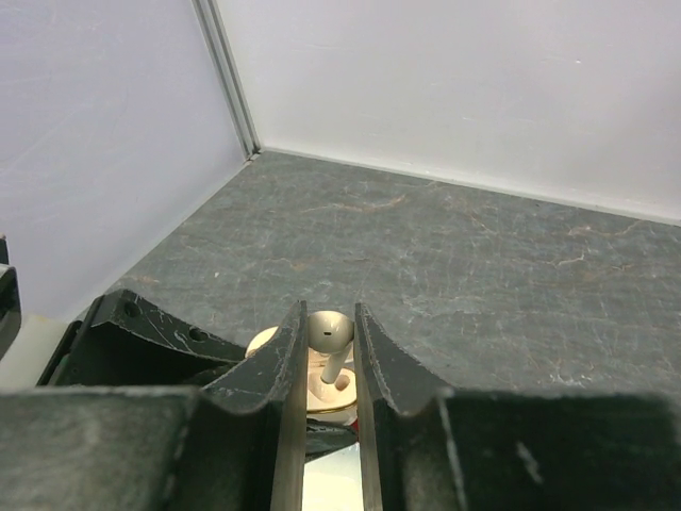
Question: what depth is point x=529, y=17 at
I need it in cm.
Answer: 52.4 cm.

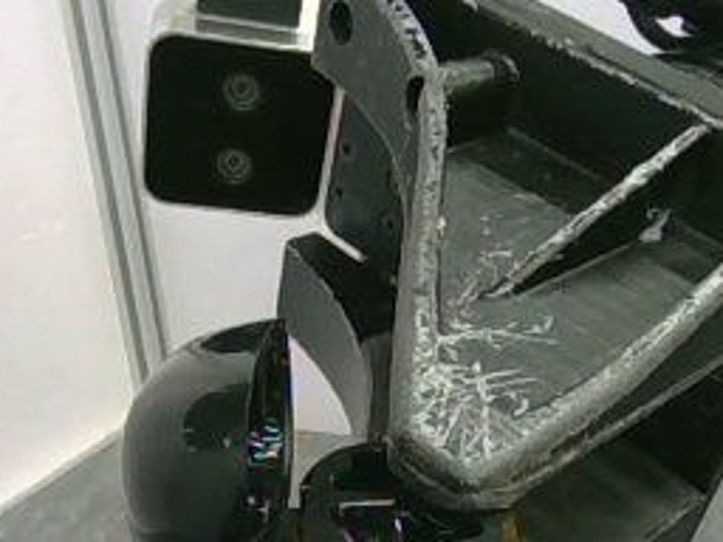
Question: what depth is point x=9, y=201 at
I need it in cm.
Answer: 87.0 cm.

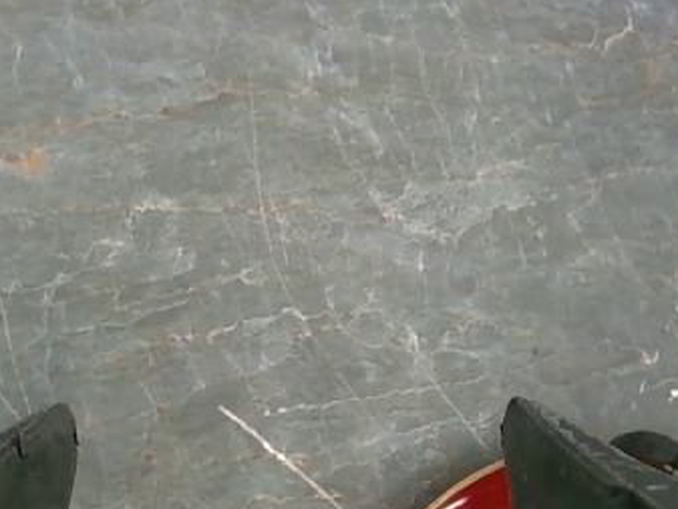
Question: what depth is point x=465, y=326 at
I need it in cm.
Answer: 39.3 cm.

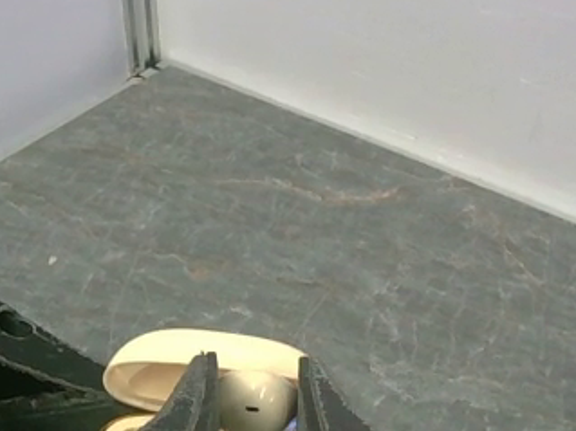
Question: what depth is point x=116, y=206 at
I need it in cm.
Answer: 65.9 cm.

